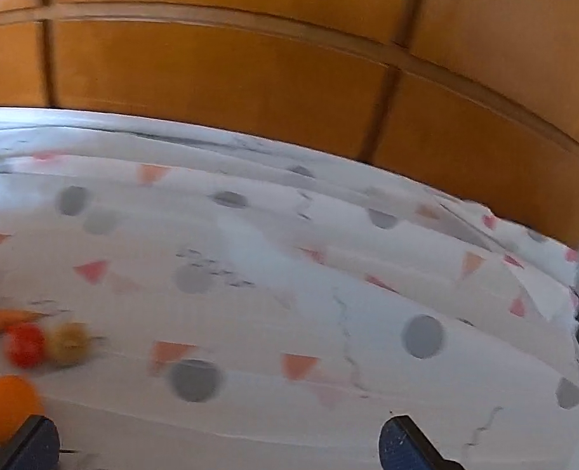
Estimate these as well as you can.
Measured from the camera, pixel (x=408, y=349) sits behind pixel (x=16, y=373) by 79 mm.
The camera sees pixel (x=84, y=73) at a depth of 388 mm.
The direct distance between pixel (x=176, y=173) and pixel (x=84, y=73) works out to 208 mm.
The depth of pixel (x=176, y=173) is 326 mm.
